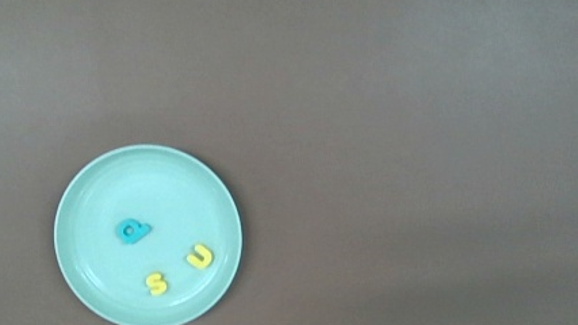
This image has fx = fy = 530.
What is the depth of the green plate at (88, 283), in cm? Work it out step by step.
True size ≈ 20.1 cm
Opposite edges: (53, 237), (242, 237)
Apparent size = 242 − 53 = 189 px
Depth = focal length × true size / apparent size = 530 × 20.1 / 189 = 56.4 cm
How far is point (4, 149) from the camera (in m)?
0.566
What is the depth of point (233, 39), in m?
0.541
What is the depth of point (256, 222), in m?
0.576
